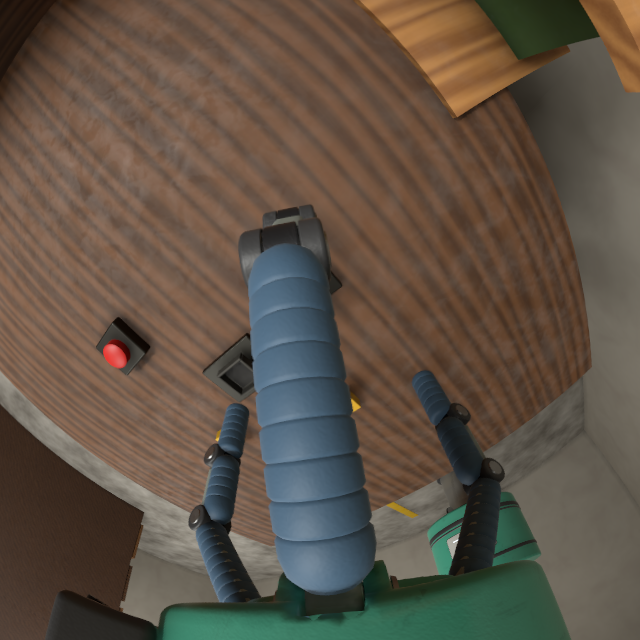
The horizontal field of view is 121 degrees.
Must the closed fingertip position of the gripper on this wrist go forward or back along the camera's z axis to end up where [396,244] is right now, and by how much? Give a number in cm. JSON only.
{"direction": "forward", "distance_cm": 29.2}

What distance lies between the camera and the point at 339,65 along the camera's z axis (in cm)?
33.0

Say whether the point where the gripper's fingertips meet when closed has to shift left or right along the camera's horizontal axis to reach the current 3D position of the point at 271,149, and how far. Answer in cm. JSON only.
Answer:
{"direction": "left", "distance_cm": 7.1}

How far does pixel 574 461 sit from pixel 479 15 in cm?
381.0

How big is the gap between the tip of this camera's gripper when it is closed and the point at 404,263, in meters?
0.356

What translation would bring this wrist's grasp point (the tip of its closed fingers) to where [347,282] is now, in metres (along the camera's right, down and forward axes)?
(0.045, -0.080, 0.318)

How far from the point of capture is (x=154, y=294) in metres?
0.477

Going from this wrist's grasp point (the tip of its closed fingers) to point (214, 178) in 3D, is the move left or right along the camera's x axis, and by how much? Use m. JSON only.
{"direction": "left", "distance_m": 0.158}

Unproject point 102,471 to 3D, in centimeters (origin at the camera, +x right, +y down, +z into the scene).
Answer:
(-204.2, 142.2, 208.0)

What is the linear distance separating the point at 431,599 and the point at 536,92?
1433 mm

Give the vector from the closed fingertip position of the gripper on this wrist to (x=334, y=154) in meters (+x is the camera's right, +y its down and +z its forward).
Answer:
(0.021, -0.260, 0.222)

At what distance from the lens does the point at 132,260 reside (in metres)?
0.445

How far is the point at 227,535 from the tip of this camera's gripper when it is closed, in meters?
0.112

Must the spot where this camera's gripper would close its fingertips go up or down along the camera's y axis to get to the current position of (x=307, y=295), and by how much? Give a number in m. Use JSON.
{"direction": "up", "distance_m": 0.022}

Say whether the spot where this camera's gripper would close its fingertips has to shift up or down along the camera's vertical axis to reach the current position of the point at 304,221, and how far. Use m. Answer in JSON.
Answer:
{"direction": "up", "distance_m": 0.039}

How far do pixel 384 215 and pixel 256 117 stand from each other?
245mm

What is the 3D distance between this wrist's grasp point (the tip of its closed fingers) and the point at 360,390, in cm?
45.4

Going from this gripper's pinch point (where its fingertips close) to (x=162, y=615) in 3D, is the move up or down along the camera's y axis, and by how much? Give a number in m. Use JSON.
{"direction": "down", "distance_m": 0.042}

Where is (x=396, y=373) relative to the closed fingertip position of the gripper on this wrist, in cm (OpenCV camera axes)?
(15.3, 8.9, 41.5)

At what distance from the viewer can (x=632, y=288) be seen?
870 millimetres
